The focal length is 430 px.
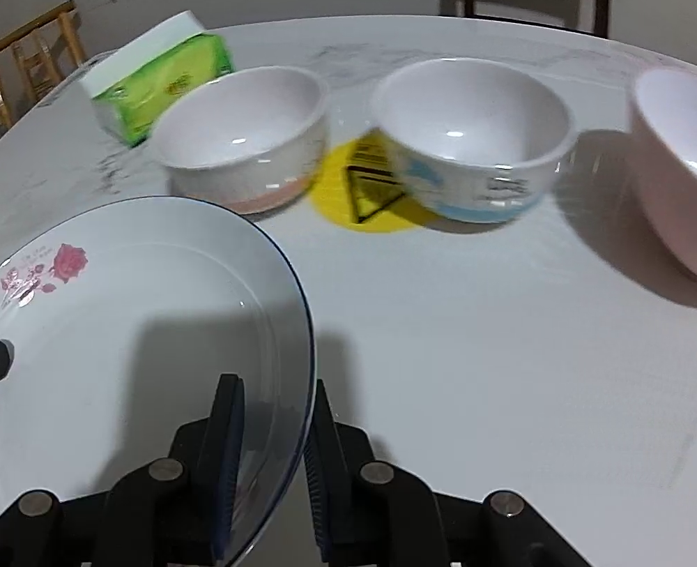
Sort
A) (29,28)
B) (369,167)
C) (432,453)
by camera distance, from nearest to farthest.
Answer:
(432,453)
(369,167)
(29,28)

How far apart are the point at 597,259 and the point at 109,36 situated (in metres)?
1.489

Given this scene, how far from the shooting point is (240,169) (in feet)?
0.688

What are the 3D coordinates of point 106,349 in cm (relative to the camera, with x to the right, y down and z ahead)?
(-9.3, 2.7, 14.6)

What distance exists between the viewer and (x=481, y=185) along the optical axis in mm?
189

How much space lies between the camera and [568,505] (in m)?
0.146

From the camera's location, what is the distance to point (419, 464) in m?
0.167

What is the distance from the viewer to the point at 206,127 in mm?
276

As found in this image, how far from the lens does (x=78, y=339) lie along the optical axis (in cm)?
14.9

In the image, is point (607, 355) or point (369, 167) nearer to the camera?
point (607, 355)

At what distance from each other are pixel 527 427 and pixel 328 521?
0.130 meters

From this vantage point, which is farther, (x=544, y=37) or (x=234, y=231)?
(x=544, y=37)

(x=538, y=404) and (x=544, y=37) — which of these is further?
(x=544, y=37)

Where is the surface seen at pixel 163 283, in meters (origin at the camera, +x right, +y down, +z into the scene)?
(-0.072, 0.000, 0.158)

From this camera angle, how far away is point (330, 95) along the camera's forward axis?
352 millimetres

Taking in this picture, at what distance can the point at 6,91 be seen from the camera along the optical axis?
127.5 cm

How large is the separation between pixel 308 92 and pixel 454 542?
0.847 ft

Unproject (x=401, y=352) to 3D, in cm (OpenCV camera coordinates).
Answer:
(2.5, 3.2, 20.0)

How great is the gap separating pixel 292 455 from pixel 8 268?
15.6 centimetres

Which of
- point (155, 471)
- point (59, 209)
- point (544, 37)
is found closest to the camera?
point (155, 471)

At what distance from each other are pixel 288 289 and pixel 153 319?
0.062m

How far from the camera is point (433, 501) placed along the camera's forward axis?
0.234ft

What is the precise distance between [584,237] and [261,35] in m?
0.457
